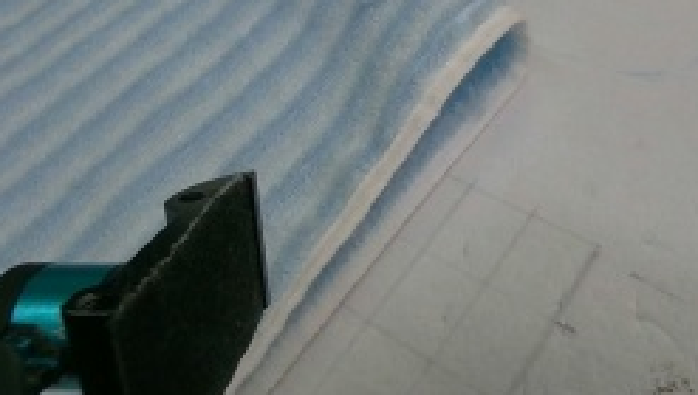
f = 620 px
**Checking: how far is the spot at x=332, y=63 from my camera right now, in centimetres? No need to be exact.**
21 centimetres

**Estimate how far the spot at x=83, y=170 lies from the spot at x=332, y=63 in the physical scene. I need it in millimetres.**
86 millimetres

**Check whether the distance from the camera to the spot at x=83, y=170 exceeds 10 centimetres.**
yep

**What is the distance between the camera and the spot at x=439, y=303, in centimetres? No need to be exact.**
15 centimetres

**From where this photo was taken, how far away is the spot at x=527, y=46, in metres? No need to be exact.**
0.20 metres

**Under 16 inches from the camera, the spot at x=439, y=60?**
yep

